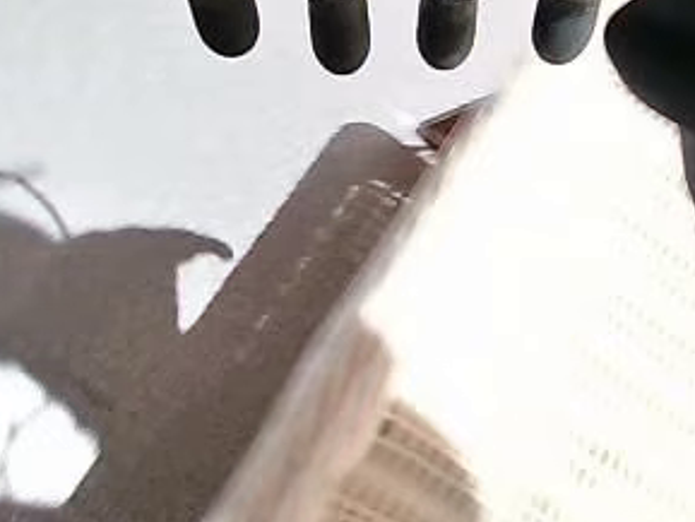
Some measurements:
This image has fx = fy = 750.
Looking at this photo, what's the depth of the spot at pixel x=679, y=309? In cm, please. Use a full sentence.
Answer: From the viewpoint of this photo, the spot at pixel x=679, y=309 is 27.5 centimetres away.
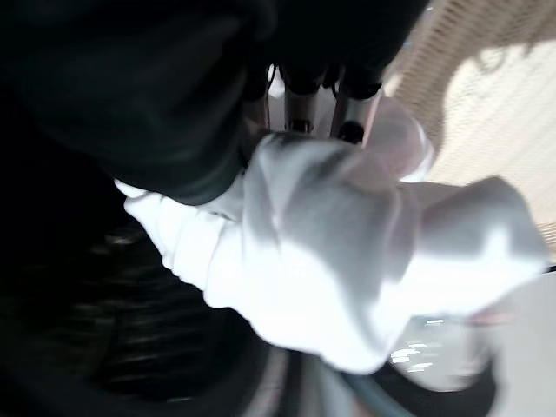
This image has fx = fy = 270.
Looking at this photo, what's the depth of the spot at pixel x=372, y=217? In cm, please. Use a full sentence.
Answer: From the viewpoint of this photo, the spot at pixel x=372, y=217 is 7.4 centimetres away.
